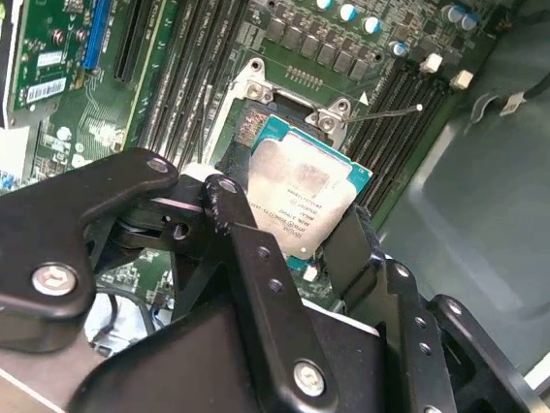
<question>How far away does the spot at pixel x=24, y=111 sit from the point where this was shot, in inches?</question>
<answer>6.9 inches</answer>
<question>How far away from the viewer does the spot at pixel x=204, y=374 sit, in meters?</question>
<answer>0.061 meters</answer>
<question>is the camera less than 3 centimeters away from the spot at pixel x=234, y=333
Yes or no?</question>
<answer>no</answer>
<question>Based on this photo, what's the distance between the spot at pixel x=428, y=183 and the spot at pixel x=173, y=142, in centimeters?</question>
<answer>16.1 centimeters</answer>
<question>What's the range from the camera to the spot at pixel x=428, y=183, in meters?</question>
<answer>0.242 meters</answer>
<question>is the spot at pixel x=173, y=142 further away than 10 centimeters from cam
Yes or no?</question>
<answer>yes</answer>
